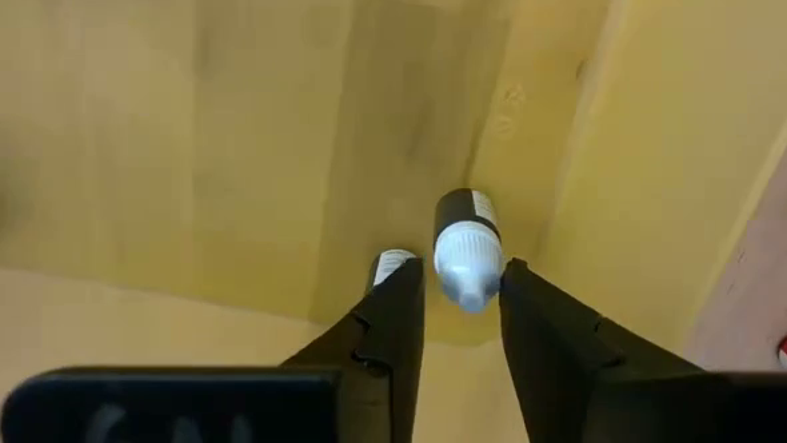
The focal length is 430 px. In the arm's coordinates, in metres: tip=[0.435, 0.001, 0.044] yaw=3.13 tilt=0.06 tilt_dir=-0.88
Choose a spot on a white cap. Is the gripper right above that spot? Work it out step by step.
White cap: at (466, 260)
Spot straight below the gripper: (470, 284)
Error right in the image ≈ -0.001 m
Error up in the image ≈ 0.009 m
Image right, in the arm's axes = (cos(yaw), sin(yaw)) = (cos(3.13), sin(3.13)) = (-1.000, 0.012)
Image up, in the arm's axes = (-sin(yaw), cos(yaw)) = (-0.012, -1.000)
Move = error right × image right + error up × image up = -0.001 × (-1.000, 0.012) + 0.009 × (-0.012, -1.000) = (0.001, -0.009) m
Target = tip + move = (0.435, 0.001) + (0.001, -0.009) = (0.436, -0.008) m
Length of the move = √(0.001² + (-0.009)²) = 0.009 m
Lined up (within 0.02 m)? 0.009 < 0.02, so yes
